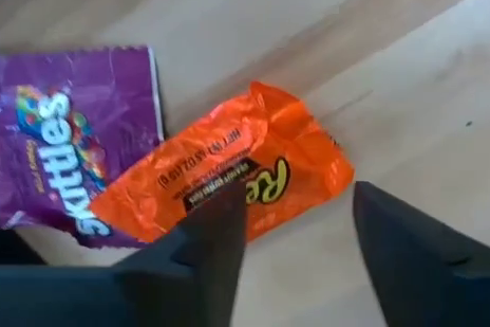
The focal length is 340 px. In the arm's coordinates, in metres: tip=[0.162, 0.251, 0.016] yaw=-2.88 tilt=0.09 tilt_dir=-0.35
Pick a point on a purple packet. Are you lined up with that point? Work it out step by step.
Purple packet: at (60, 147)
Where the gripper would land: (305, 193)
Offset right in the picture ≈ -0.088 m
Offset up in the picture ≈ 0.012 m
Picture right, in the arm's axes = (cos(yaw), sin(yaw)) = (cos(-2.88), sin(-2.88)) = (-0.966, -0.259)
Picture up, in the arm's axes = (-sin(yaw), cos(yaw)) = (0.259, -0.966)
Move = offset right × picture right + offset up × picture up = -0.088 × (-0.966, -0.259) + 0.012 × (0.259, -0.966) = (0.088, 0.011) m
Target = tip + move = (0.162, 0.251) + (0.088, 0.011) = (0.250, 0.262) m
Length of the move = √(0.088² + 0.011²) = 0.089 m
Lined up (within 0.02 m)? 0.089 ≥ 0.02, so no
